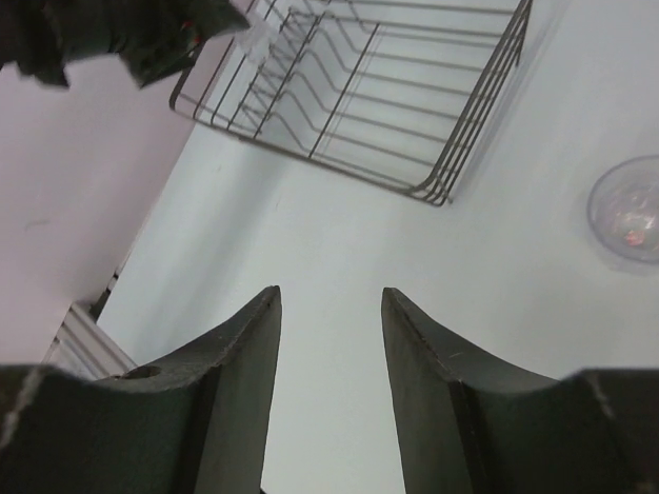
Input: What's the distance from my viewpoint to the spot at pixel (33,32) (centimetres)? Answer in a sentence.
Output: From the look of it, the spot at pixel (33,32) is 29.1 centimeters from the camera.
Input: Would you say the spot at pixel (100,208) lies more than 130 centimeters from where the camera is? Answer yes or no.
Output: no
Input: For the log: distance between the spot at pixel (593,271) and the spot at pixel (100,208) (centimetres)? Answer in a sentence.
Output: The distance separating the spot at pixel (593,271) and the spot at pixel (100,208) is roughly 72.6 centimeters.
